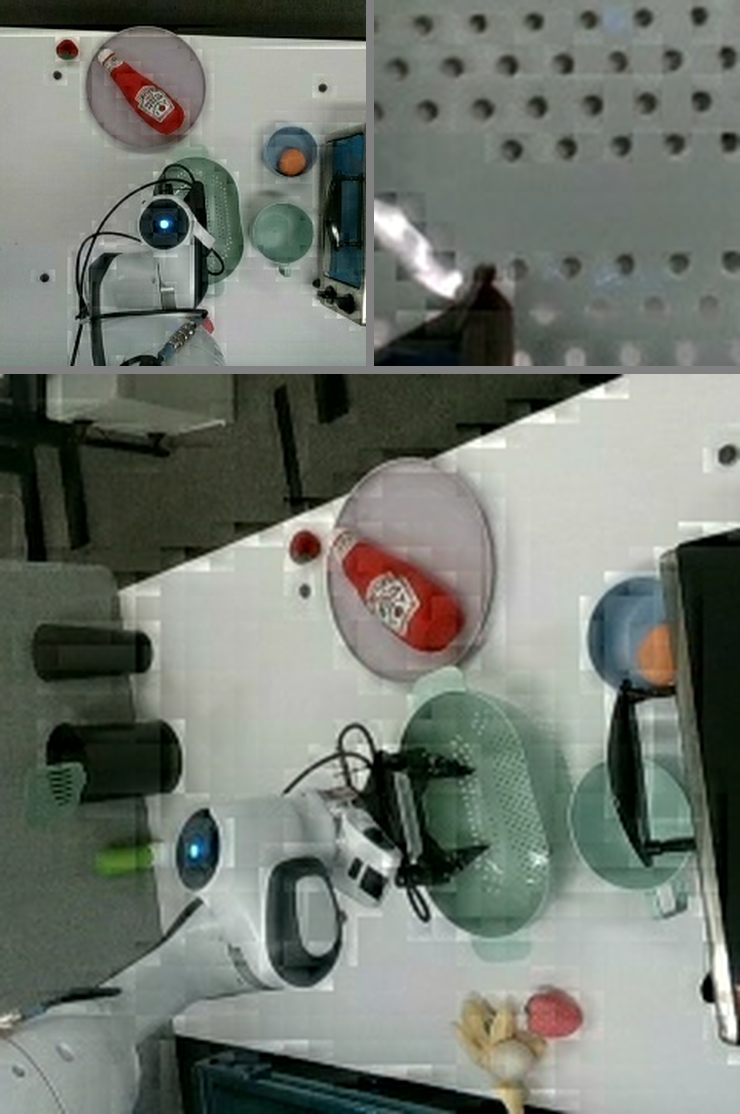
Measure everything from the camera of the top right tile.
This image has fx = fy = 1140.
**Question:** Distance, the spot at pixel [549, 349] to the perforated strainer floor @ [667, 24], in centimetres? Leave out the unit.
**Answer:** 5.5

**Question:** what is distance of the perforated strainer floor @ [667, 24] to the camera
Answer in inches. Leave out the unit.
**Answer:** 7.1

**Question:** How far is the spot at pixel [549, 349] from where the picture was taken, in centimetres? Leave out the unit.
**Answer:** 18.3

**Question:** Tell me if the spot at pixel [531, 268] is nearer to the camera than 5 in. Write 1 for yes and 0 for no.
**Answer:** 0

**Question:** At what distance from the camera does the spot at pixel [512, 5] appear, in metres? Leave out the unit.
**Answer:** 0.179

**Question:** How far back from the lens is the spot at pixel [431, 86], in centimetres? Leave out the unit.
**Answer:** 18.0

